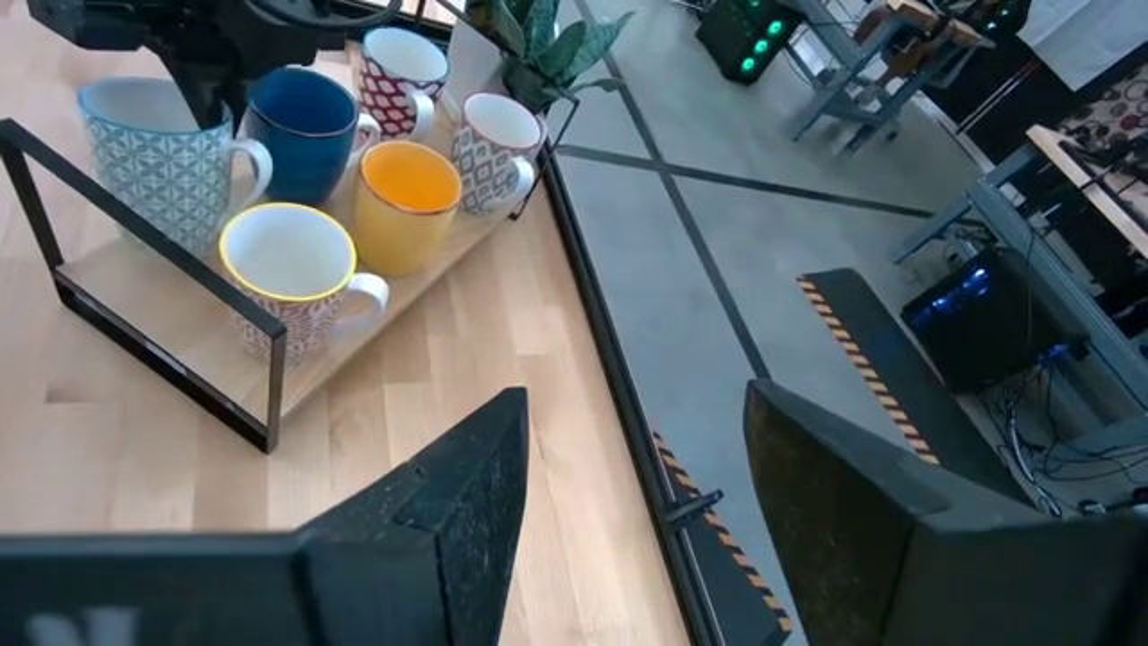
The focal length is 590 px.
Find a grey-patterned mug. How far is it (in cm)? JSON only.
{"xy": [499, 135], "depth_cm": 55.6}
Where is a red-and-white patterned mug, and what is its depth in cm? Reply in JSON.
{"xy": [400, 78], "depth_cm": 54.3}
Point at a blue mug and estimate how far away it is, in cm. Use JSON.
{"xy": [316, 99], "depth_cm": 50.3}
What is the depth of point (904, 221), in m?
3.094
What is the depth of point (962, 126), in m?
4.044
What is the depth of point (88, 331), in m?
0.444
